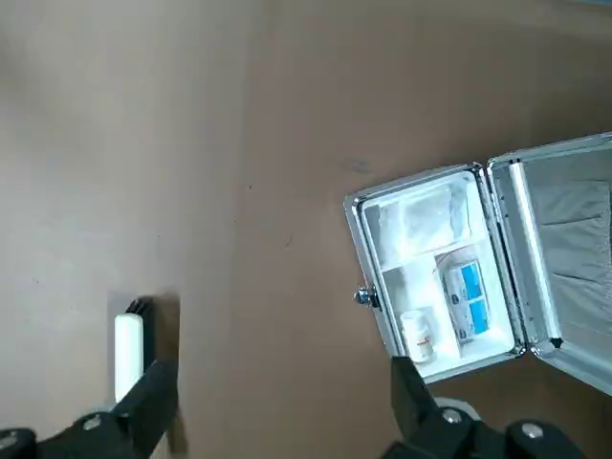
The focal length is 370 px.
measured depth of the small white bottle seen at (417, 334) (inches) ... 18.3
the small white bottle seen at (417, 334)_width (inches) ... 1.3
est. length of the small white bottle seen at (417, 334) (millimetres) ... 65
